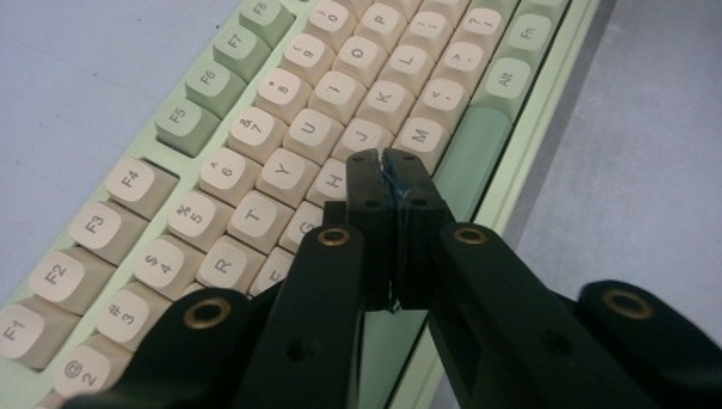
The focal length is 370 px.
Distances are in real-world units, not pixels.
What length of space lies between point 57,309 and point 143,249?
0.033 meters

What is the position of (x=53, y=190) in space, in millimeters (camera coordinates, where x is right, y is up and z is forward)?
(-150, 7, 179)

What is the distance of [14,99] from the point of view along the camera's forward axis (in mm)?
204

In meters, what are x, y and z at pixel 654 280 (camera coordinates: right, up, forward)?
(0.106, -0.027, 0.132)

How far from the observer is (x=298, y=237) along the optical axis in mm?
122

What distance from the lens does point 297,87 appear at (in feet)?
0.461

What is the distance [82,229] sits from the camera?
123mm

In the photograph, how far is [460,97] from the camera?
0.135 metres

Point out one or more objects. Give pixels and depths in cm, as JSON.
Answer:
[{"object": "keyboard", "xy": [256, 128], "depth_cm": 13.5}]

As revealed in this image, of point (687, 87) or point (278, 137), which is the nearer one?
point (278, 137)

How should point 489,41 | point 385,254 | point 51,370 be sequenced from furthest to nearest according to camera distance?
point 489,41, point 51,370, point 385,254

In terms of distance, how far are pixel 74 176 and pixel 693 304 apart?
0.878 ft

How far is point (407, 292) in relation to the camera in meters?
0.087

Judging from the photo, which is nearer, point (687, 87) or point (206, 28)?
point (687, 87)

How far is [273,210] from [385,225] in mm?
56

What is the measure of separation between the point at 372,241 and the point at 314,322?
31 millimetres

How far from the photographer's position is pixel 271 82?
14.1 cm

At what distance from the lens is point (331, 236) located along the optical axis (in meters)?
0.079
